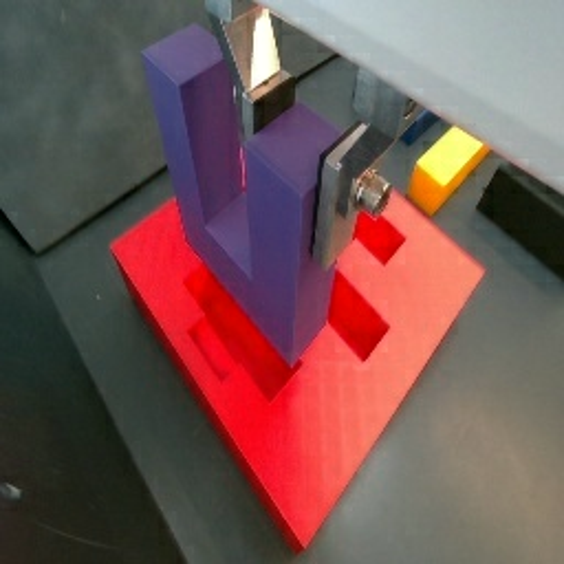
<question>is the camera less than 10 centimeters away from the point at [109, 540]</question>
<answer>No.</answer>
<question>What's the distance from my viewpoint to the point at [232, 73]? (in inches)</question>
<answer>Approx. 5.0 inches.</answer>
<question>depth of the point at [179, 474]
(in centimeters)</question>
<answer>Approx. 26.5 centimeters.</answer>
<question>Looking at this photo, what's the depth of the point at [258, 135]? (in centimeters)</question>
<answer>Approx. 13.0 centimeters.</answer>
